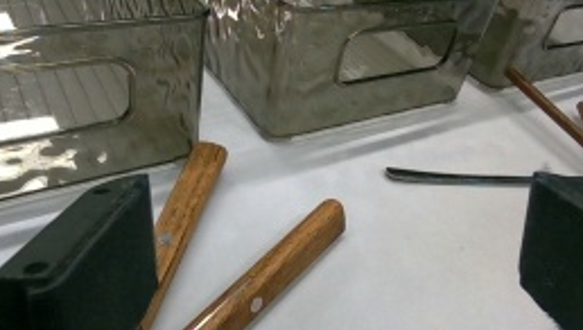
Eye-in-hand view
Operator: What is the true 3D distance from the surface at 532,100 to the surface at 543,152?
Robot: 1.7 inches
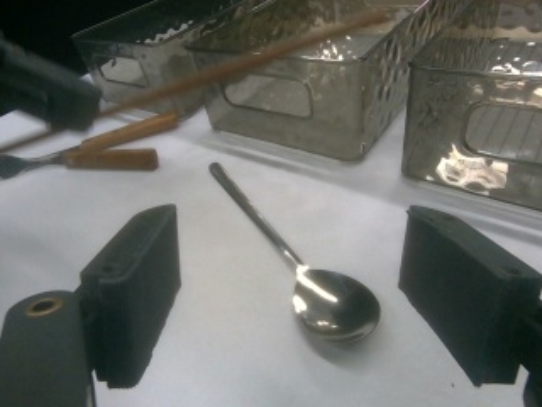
Operator: What is the true 3D distance from the surface at 12,248 to the surface at 405,360?
Robot: 10.4 inches
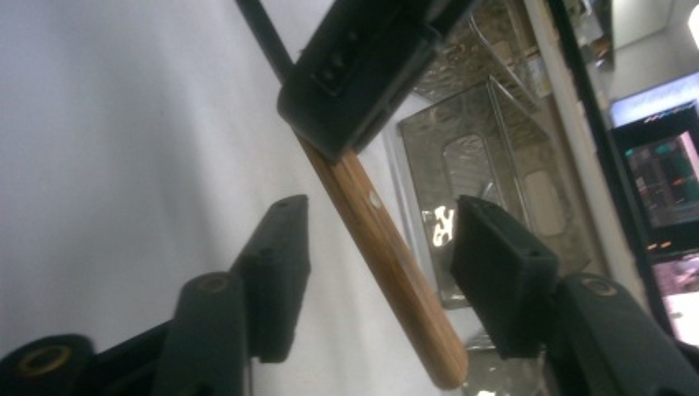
Operator: What is the true 3D distance from the surface at 409,332 to the surface at 137,264?
Robot: 3.4 inches
